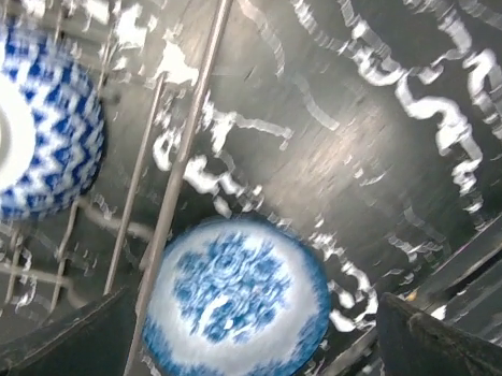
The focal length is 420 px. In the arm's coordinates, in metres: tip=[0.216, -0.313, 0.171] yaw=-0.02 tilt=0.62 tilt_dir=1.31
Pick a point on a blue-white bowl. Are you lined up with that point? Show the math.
Blue-white bowl: pixel (239, 307)
Where the gripper would land if it went straight down: (224, 222)
Offset right in the image: about 0.010 m
Offset up in the image: about -0.065 m
Image right, in the arm's axes = (cos(yaw), sin(yaw)) = (cos(-0.02), sin(-0.02)) = (1.000, -0.020)
Image up, in the arm's axes = (-sin(yaw), cos(yaw)) = (0.020, 1.000)
Move = offset right * image right + offset up * image up = 0.010 * (1.000, -0.020) + (-0.065) * (0.020, 1.000) = (0.009, -0.065) m
Goal = tip + move = (0.216, -0.313) + (0.009, -0.065) = (0.225, -0.378) m
Distance to move = sqrt(0.009^2 + (-0.065)^2) = 0.066 m
Lined up (within 0.02 m)? 0.066 >= 0.02, so no
